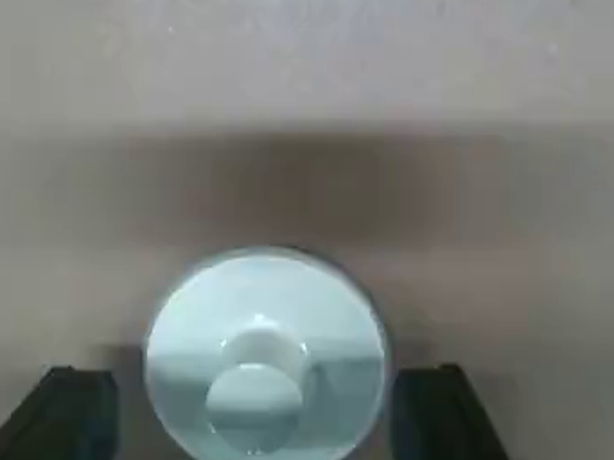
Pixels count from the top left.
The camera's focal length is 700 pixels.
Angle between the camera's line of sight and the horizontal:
77°
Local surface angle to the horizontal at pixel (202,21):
0°
